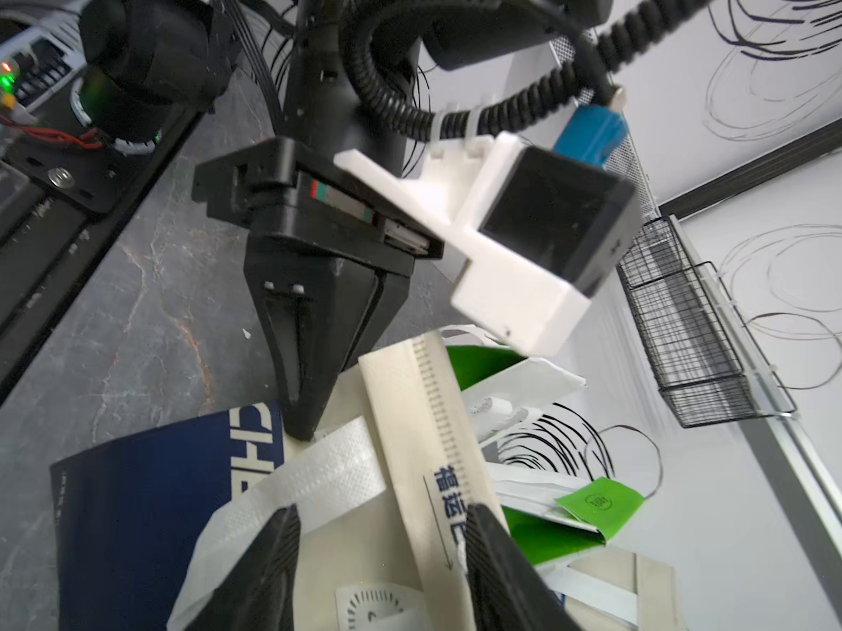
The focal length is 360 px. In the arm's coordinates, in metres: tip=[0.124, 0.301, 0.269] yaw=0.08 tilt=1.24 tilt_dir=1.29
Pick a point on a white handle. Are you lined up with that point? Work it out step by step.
White handle: at (319, 475)
Going straight down, the gripper lands at: (236, 545)
Offset right in the image ≈ 0.003 m
Offset up in the image ≈ 0.017 m
Image right, in the arm's axes = (cos(yaw), sin(yaw)) = (cos(0.08), sin(0.08)) = (0.997, 0.080)
Image up, in the arm's axes = (-sin(yaw), cos(yaw)) = (-0.080, 0.997)
Move = offset right · image right + offset up · image up = 0.003 · (0.997, 0.080) + 0.017 · (-0.080, 0.997) = (0.002, 0.017) m
Goal = tip + move = (0.124, 0.301) + (0.002, 0.017) = (0.126, 0.318) m
Distance to move = √(0.002² + 0.017²) = 0.017 m
Lined up (within 0.02 m)? 0.017 < 0.02, so yes
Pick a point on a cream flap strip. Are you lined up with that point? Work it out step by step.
Cream flap strip: at (428, 443)
Going straight down, the gripper lands at: (236, 545)
Offset right in the image ≈ 0.017 m
Offset up in the image ≈ 0.023 m
Image right, in the arm's axes = (cos(yaw), sin(yaw)) = (cos(0.08), sin(0.08)) = (0.997, 0.080)
Image up, in the arm's axes = (-sin(yaw), cos(yaw)) = (-0.080, 0.997)
Move = offset right · image right + offset up · image up = 0.017 · (0.997, 0.080) + 0.023 · (-0.080, 0.997) = (0.015, 0.024) m
Goal = tip + move = (0.124, 0.301) + (0.015, 0.024) = (0.139, 0.325) m
Distance to move = √(0.015² + 0.024²) = 0.028 m
Lined up (within 0.02 m)? 0.028 ≥ 0.02, so no
